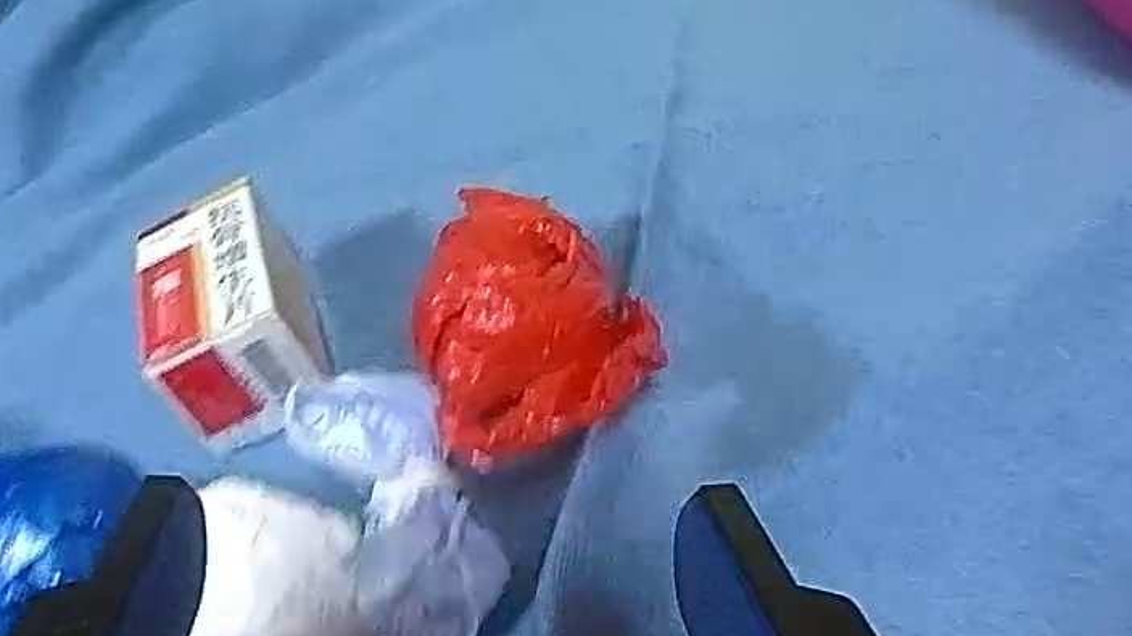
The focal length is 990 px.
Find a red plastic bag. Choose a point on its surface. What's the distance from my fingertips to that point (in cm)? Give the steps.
Where the fingertips would meet: pixel (436, 505), depth: about 12.9 cm
Red plastic bag: pixel (524, 343), depth: about 24.3 cm
Ahead = object depth - fingertip depth = 24.3 - 12.9 = 11.4 cm
Right of the fingertips: about 2.3 cm
Down from the fingertips: about -0.9 cm
Distance = sqrt(ahead^2 + right^2 + down^2) = sqrt(11.4^2 + 2.3^2 + (-0.9)^2) = 11.7 cm
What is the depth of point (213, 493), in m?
0.227
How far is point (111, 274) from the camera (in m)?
0.435
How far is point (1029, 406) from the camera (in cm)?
21.5
